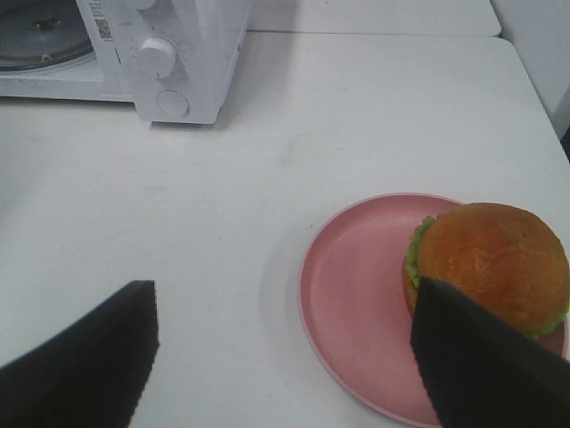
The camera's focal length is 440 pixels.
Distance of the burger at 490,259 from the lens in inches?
11.5
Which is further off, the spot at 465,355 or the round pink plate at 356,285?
round pink plate at 356,285
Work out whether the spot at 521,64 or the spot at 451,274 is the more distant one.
spot at 521,64
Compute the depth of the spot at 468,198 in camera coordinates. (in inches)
18.4
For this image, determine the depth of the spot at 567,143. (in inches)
22.5
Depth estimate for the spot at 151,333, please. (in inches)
4.5
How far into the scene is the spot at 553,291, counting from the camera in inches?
11.0
